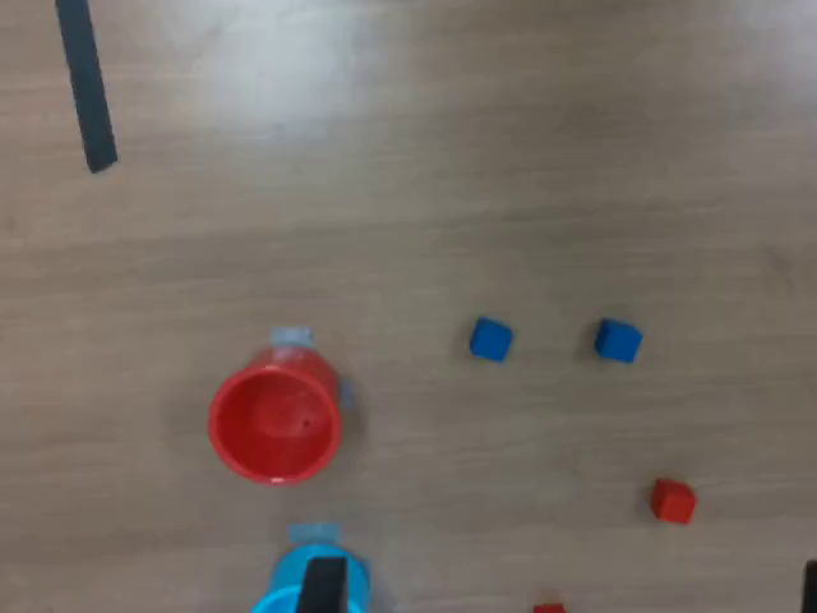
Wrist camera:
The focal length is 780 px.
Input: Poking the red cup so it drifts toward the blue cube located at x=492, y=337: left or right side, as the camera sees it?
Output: left
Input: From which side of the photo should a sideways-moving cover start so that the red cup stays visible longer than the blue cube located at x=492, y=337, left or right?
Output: right
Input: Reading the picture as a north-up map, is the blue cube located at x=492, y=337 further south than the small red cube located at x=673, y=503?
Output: no
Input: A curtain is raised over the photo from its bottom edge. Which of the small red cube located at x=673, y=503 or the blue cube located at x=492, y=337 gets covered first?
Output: the small red cube
